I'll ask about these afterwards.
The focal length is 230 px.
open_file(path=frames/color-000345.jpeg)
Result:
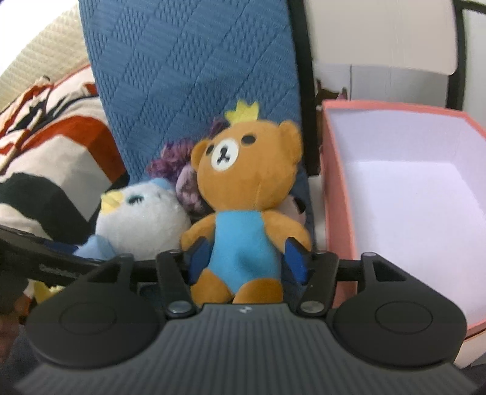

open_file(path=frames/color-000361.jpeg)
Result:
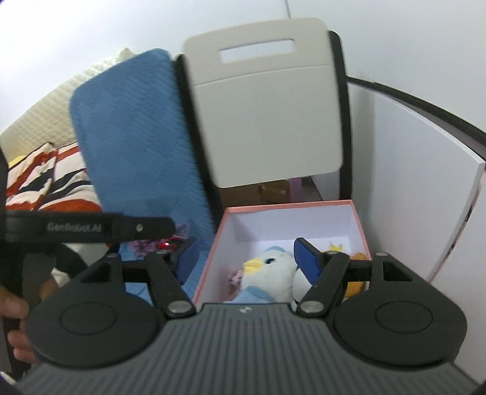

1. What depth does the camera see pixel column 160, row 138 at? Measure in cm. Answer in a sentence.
Along the camera's viewing axis, pixel column 160, row 138 is 43.3 centimeters out.
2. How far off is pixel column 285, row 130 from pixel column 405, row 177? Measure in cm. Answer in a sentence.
Measured point to point, pixel column 405, row 177 and pixel column 285, row 130 are 24.4 centimeters apart.
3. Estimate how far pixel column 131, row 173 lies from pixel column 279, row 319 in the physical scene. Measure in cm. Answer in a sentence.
The direct distance between pixel column 279, row 319 and pixel column 131, row 173 works out to 53.5 centimeters.
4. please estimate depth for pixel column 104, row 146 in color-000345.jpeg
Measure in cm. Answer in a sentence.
The camera sees pixel column 104, row 146 in color-000345.jpeg at a depth of 43.7 centimeters.
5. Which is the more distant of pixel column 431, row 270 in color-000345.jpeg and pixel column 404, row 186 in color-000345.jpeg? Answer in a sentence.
Depth comparison of pixel column 431, row 270 in color-000345.jpeg and pixel column 404, row 186 in color-000345.jpeg: the farther is pixel column 404, row 186 in color-000345.jpeg.
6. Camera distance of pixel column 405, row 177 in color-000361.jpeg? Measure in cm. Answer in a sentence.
The camera is separated from pixel column 405, row 177 in color-000361.jpeg by 32.8 centimeters.
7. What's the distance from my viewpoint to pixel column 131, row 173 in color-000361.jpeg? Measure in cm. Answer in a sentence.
The scene depth at pixel column 131, row 173 in color-000361.jpeg is 49.4 centimeters.
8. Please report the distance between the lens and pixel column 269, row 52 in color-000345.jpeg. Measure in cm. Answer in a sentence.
The scene depth at pixel column 269, row 52 in color-000345.jpeg is 25.3 centimeters.
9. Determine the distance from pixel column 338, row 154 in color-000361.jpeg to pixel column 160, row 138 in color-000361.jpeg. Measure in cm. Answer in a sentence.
Measured in 3D, the distance from pixel column 338, row 154 in color-000361.jpeg to pixel column 160, row 138 in color-000361.jpeg is 36.3 centimeters.
